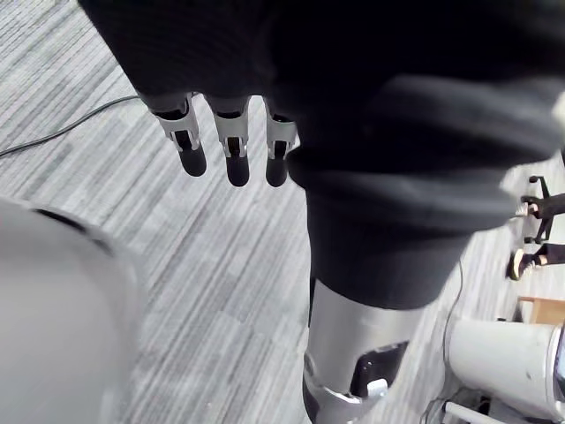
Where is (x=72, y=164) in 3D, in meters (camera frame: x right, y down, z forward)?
(-0.410, -0.105, 0.499)

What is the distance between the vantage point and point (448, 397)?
118.1 centimetres

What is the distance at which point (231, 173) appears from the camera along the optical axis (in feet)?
0.611

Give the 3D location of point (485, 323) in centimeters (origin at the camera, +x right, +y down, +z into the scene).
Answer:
(87.8, 46.1, 116.8)

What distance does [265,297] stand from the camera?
0.701 metres

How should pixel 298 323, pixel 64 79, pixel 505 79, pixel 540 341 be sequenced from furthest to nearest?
pixel 540 341
pixel 298 323
pixel 64 79
pixel 505 79

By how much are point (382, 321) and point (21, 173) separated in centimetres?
64.6

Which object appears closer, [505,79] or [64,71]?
[505,79]

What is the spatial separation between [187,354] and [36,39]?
2.326ft

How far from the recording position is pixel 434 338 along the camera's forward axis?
111.3 centimetres

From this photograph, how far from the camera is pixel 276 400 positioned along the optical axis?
0.720m

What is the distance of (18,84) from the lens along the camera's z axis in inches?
18.51

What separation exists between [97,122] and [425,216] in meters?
0.655

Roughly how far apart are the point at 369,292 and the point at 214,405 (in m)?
0.742

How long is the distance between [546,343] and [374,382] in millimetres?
1350

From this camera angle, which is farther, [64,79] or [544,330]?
[544,330]

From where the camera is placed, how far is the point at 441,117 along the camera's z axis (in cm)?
4.4

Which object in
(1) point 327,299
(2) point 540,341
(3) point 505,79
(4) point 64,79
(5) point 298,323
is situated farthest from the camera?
(2) point 540,341

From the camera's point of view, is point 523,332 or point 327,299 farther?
point 523,332

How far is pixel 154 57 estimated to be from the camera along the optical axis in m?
0.062

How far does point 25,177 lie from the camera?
0.464 metres

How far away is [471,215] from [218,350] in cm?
69.9

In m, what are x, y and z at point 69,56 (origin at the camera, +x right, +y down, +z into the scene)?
(-0.432, -0.321, 0.511)
